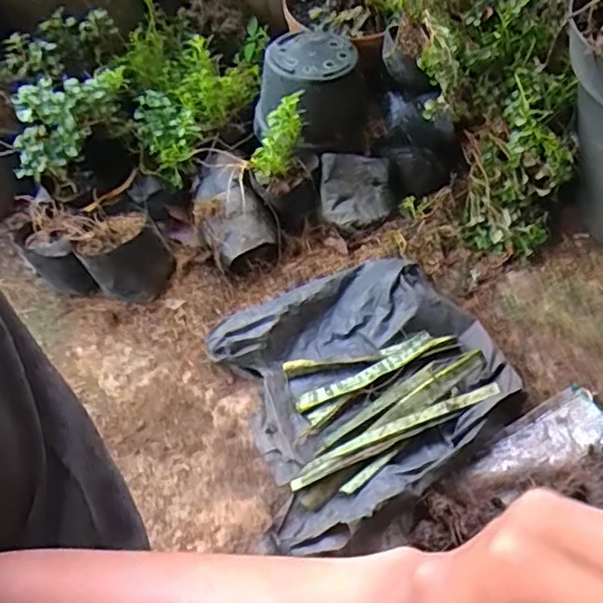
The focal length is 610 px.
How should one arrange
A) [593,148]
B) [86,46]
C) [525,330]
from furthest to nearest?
[86,46] → [525,330] → [593,148]

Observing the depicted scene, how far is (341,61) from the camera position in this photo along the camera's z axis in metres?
0.795

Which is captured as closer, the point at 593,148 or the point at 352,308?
the point at 593,148

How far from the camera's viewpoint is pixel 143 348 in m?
0.808

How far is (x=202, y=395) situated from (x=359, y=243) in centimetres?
28.2

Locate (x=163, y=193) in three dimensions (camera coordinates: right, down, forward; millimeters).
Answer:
(-202, -160, 907)

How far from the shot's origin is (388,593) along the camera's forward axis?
0.241 m

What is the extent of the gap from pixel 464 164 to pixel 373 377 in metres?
0.354

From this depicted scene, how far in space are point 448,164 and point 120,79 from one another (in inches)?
19.33

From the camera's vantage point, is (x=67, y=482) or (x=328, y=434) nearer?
(x=67, y=482)

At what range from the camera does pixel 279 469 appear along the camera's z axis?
66.8 cm

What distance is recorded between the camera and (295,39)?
842mm

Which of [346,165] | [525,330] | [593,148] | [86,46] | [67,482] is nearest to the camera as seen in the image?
[67,482]

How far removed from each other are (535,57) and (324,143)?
0.982ft

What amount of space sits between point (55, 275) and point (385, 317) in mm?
467

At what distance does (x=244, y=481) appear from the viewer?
0.669 metres

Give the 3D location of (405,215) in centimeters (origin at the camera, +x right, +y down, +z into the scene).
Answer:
(14.7, -12.2, 84.0)

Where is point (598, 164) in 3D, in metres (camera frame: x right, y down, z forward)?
(0.336, -0.154, 0.651)

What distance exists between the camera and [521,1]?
0.684m

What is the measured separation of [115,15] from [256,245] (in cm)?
49.6

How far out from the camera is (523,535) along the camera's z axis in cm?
19.2

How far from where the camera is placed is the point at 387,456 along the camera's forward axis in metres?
0.640
